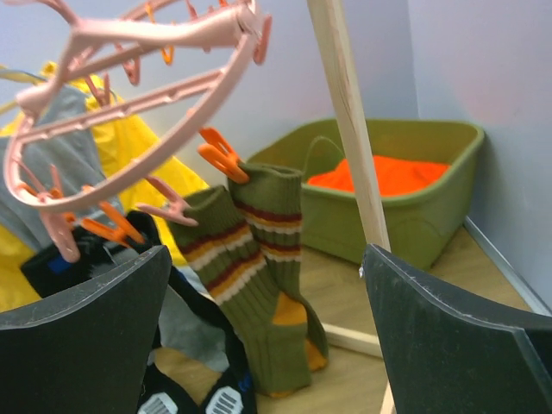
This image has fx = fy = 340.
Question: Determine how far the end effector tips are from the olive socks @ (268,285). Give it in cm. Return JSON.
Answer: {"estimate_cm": 24.0}

